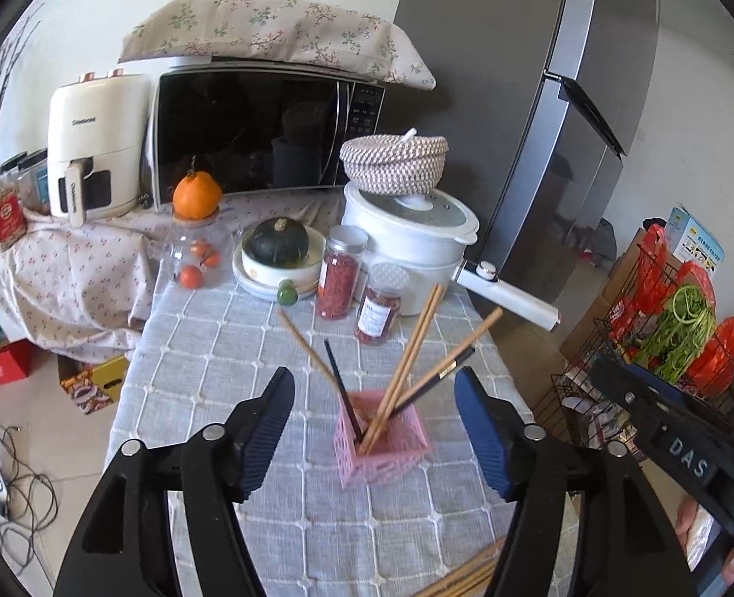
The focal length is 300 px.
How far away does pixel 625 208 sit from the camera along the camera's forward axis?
1793 millimetres

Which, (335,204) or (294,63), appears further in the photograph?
(335,204)

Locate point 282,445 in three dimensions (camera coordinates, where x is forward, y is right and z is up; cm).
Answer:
(31.8, -10.1, -17.2)

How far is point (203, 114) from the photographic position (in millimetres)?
389

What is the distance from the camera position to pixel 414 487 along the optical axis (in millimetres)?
306

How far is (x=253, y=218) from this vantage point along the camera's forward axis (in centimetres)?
61.2

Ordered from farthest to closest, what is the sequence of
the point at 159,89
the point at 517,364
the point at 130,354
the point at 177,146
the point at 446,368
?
the point at 517,364, the point at 130,354, the point at 177,146, the point at 159,89, the point at 446,368

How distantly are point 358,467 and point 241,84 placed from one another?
57.6 centimetres

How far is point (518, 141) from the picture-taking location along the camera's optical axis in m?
0.507

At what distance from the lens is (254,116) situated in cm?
44.5

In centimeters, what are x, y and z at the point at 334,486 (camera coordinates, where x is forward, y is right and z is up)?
(29.2, -3.8, -21.1)

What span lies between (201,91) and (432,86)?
0.446m

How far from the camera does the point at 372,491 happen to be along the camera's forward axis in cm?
29.5

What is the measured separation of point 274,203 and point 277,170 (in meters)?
0.095

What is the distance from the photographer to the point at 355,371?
429 mm

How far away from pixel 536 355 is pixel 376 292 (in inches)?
35.15

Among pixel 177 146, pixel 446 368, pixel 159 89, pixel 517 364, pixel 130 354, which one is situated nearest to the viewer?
pixel 446 368

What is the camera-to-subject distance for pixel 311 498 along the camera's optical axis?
275 mm

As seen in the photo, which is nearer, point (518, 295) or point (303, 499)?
point (303, 499)

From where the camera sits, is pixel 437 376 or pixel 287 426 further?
pixel 287 426

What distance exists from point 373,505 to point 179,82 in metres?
0.657

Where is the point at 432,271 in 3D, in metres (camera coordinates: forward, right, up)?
(0.469, 0.103, 0.043)

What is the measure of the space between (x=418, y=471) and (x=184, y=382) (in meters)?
0.323
